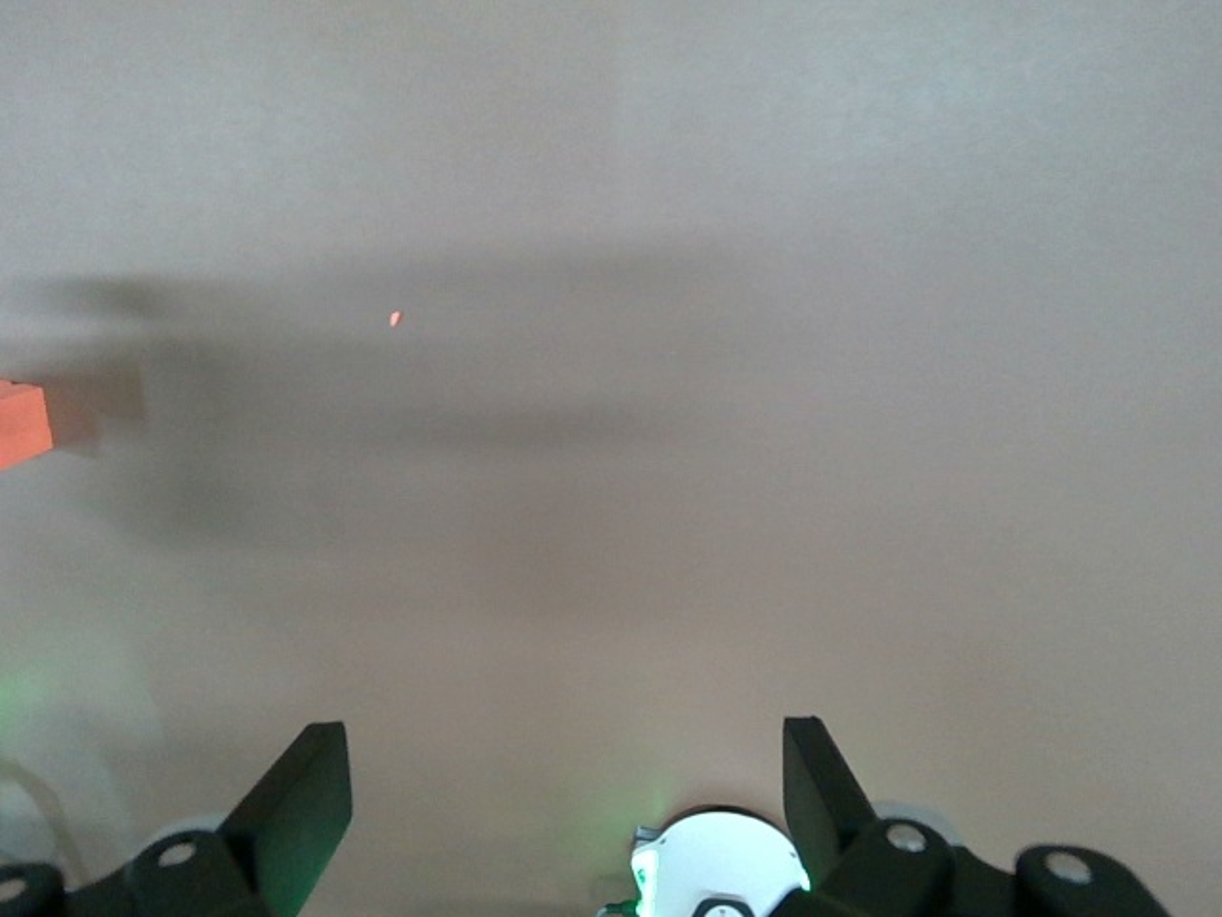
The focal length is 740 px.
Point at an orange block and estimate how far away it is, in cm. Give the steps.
Location: (23, 402)
Edge pixels: (26, 384), (26, 459)
Size in pixels = 459 − 384 = 75 px
Physical size ≈ 6.7 cm
Distance = focal length × physical size / size in pixels = 740 × 6.7 / 75 = 66.1 cm
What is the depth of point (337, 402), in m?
0.627
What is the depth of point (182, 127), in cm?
56.1
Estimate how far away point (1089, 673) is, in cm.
60.0
